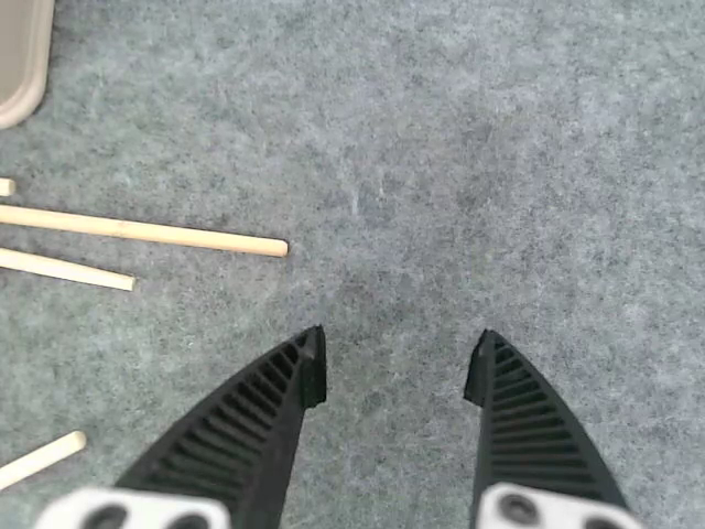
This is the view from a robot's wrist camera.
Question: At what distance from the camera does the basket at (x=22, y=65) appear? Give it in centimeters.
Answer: About 16.3 cm.

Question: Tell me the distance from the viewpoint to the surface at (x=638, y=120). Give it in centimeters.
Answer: About 19.5 cm.

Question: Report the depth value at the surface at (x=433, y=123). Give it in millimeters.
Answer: About 186 mm.

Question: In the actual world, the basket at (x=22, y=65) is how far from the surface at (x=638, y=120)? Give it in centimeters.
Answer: About 22.2 cm.

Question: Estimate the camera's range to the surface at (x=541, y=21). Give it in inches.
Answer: About 8.0 in.

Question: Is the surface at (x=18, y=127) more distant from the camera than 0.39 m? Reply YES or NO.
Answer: NO.

